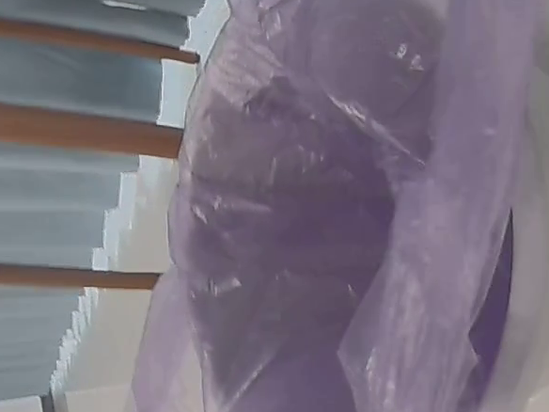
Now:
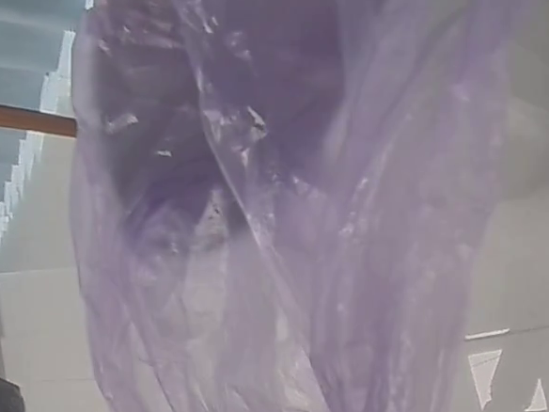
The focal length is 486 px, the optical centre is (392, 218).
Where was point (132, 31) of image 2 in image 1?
[226, 263]
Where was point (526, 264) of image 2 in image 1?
out of view
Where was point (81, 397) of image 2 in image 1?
out of view
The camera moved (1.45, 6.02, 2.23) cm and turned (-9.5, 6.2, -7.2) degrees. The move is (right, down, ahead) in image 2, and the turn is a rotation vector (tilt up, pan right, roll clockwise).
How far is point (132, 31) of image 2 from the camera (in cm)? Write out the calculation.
Match in image 1: (226, 263)
Lens distortion: too large to triangulate
Depth by eye ≈ 20.6 cm
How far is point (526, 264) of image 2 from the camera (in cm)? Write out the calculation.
Match in image 1: out of view, so can't triangulate
Depth by eye ≈ 33.7 cm
